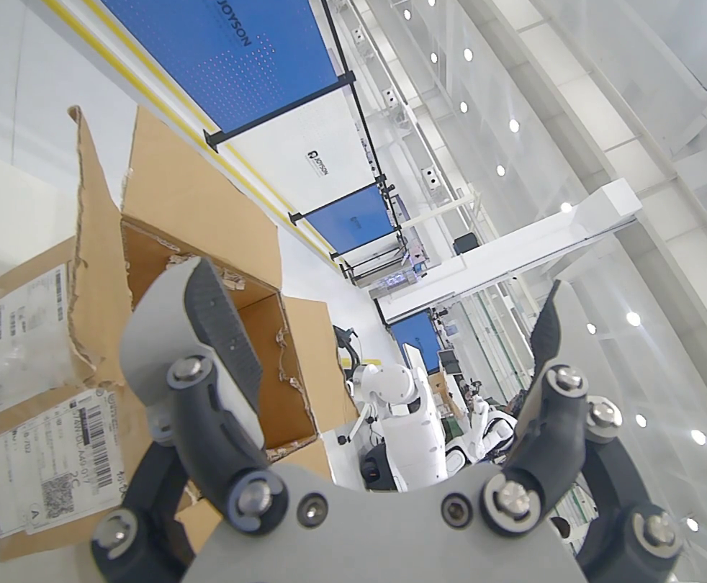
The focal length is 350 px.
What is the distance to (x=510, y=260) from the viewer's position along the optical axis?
231.11 inches

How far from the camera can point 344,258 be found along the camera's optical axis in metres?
5.099

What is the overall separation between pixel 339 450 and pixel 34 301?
2.646 m

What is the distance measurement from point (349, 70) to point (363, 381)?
232.8cm

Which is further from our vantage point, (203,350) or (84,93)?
(84,93)

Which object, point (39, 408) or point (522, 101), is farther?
point (522, 101)

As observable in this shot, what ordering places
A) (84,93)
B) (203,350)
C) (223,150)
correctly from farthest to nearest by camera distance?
(223,150) > (84,93) > (203,350)

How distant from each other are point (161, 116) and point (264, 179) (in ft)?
3.860

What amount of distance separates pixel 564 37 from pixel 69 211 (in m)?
7.769

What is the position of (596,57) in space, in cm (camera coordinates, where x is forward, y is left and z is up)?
(501.4, -407.0, 394.4)

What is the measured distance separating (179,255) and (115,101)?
5.997 feet

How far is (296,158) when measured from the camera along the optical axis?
2.970m

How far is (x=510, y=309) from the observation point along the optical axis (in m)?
7.466

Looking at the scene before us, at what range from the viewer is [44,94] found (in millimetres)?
1267

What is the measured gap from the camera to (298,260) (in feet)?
12.123

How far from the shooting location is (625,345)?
233.84 inches

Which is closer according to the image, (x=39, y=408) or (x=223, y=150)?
(x=39, y=408)

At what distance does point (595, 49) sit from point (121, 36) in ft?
22.103

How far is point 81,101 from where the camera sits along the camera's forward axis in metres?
1.441

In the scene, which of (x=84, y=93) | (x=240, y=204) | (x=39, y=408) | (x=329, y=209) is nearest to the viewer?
(x=39, y=408)

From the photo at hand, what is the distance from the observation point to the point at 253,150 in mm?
2753

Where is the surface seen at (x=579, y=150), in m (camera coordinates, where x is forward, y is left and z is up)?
(5.596, -4.046, 2.520)

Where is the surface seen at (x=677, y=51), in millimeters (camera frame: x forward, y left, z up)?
(3844, -4465, 3322)
